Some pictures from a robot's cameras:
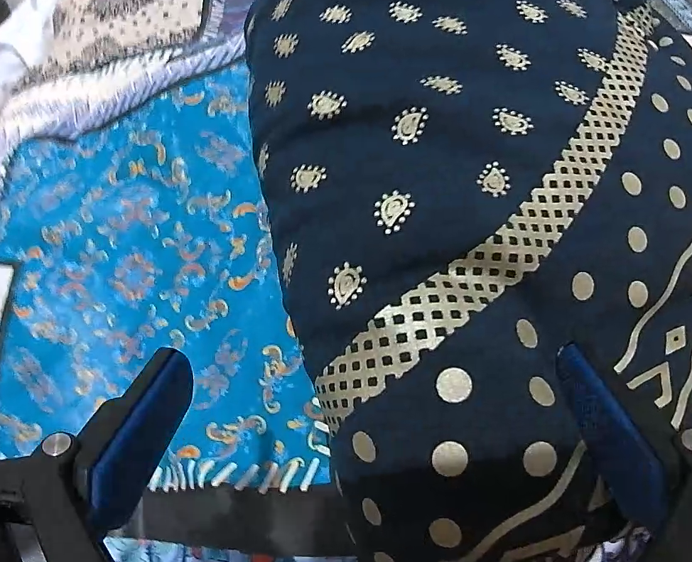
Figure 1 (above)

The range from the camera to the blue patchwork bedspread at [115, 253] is 0.254 metres.
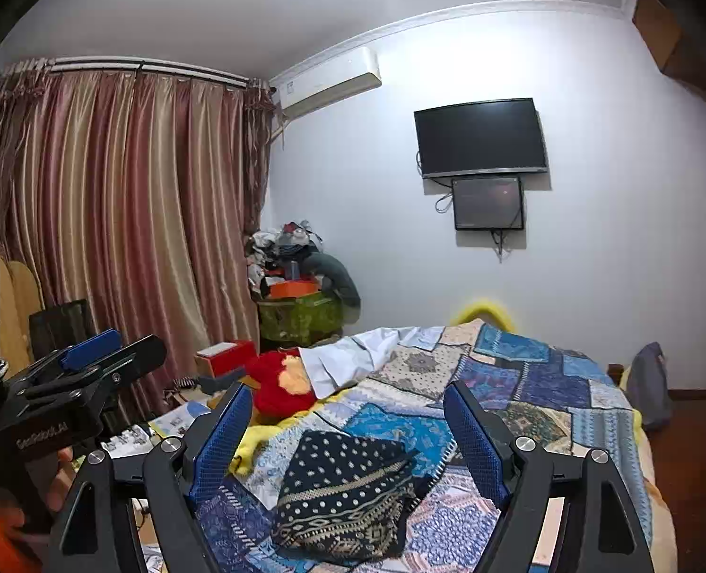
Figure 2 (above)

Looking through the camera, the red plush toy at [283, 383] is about 0.787 metres away.
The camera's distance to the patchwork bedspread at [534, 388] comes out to 0.602 metres.
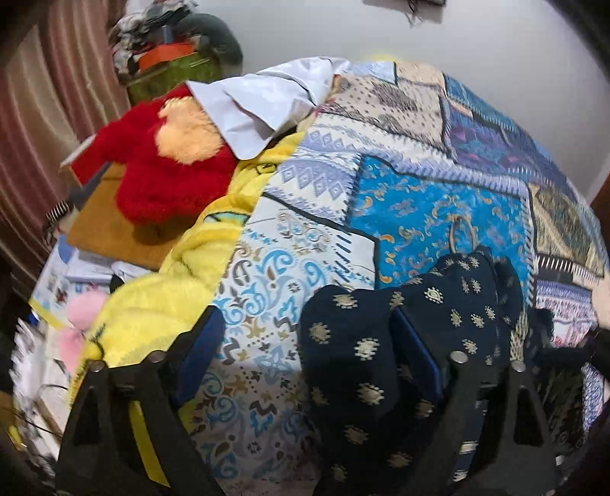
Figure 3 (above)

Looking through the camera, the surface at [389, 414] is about 0.079 metres away.
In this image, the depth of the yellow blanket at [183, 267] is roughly 0.180 metres.
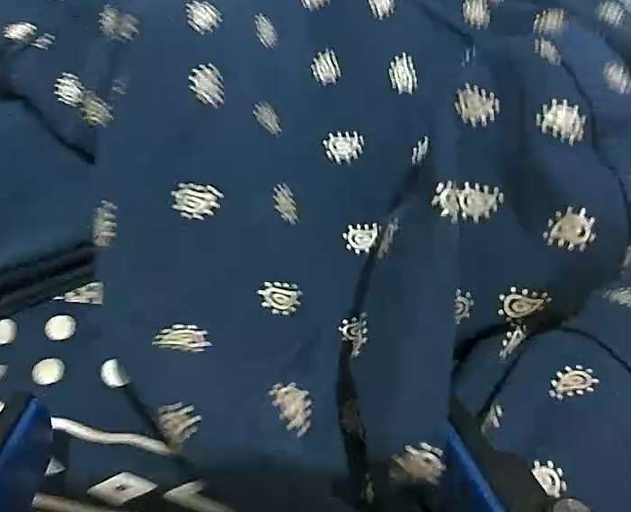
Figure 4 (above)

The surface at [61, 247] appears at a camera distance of 0.156 metres.
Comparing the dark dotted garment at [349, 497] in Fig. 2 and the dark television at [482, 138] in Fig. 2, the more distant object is the dark television.
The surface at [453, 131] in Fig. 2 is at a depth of 1.455 metres.
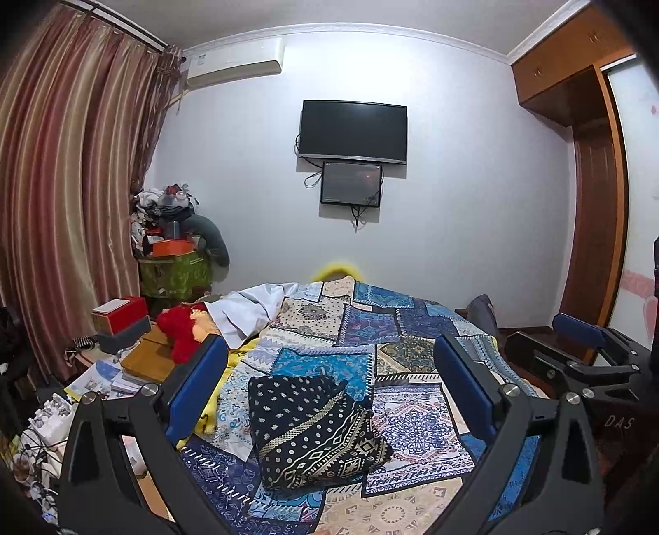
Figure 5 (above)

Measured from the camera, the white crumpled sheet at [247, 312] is 0.869 metres away.
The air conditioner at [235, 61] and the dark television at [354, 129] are 1.168 metres apart.
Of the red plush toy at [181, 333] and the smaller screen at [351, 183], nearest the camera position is the red plush toy.
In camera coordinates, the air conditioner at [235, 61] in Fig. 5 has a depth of 1.427 metres.
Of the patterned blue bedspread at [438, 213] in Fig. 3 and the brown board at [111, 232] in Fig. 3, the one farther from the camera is the brown board.
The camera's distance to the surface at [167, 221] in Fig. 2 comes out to 1.593 metres.
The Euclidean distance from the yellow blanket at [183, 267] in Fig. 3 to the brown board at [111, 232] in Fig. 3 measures 0.246 metres.
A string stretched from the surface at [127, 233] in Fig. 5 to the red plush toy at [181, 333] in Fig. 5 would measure 1.357 metres.
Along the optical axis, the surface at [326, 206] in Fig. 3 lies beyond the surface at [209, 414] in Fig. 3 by 0.131 metres.
